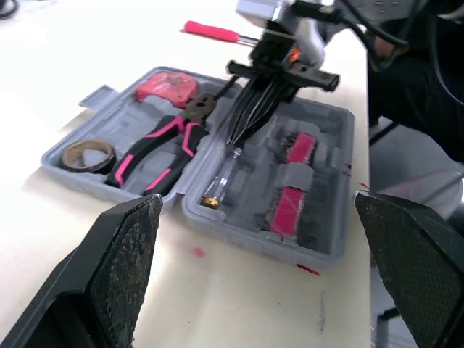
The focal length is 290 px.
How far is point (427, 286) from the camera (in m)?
0.066
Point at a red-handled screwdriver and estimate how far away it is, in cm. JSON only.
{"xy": [192, 27], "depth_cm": 47.3}
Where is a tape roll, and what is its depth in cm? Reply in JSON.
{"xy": [73, 152], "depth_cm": 23.6}
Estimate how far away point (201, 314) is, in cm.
17.1
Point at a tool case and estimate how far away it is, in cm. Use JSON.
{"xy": [121, 119], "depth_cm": 28.1}
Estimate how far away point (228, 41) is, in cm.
46.2
